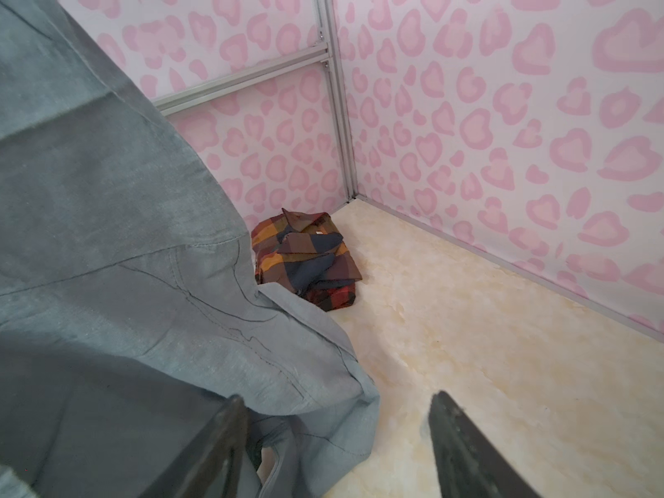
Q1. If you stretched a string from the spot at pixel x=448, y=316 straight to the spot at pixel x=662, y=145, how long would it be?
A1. 14.5 inches

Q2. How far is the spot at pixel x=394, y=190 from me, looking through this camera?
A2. 31.9 inches

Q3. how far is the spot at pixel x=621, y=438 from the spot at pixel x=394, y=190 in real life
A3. 24.8 inches

